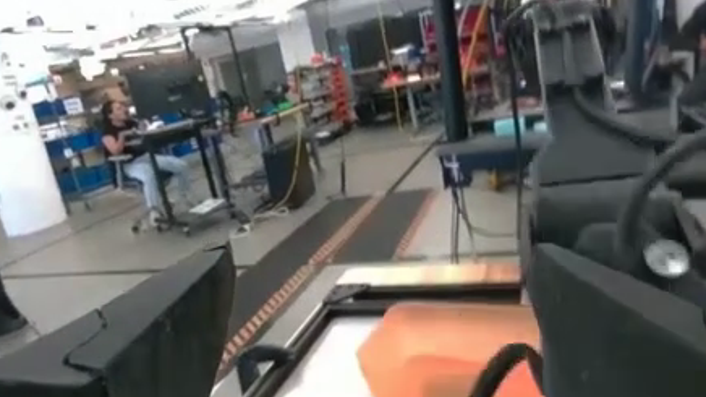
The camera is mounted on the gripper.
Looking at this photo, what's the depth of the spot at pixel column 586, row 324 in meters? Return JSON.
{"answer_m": 0.09}
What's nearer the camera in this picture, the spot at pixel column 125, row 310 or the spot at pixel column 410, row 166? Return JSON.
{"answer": "spot at pixel column 125, row 310"}
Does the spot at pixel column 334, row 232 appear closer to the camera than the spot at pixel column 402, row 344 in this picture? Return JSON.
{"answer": false}
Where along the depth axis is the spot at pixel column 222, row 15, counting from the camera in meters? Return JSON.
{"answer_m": 5.35}
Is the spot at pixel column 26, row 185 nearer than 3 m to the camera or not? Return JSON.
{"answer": false}
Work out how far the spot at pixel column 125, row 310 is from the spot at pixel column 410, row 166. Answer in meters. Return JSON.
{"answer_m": 4.87}
